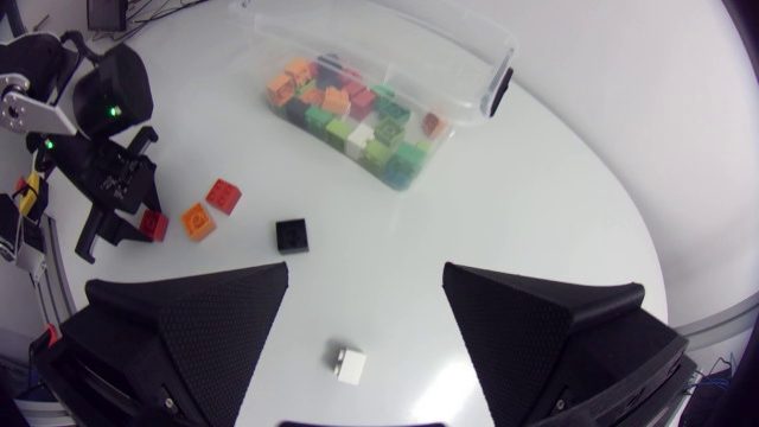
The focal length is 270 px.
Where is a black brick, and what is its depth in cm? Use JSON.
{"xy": [292, 235], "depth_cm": 27.0}
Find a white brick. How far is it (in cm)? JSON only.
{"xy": [345, 364], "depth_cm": 21.0}
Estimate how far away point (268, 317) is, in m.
0.094
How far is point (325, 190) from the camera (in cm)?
32.0
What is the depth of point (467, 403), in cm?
22.2
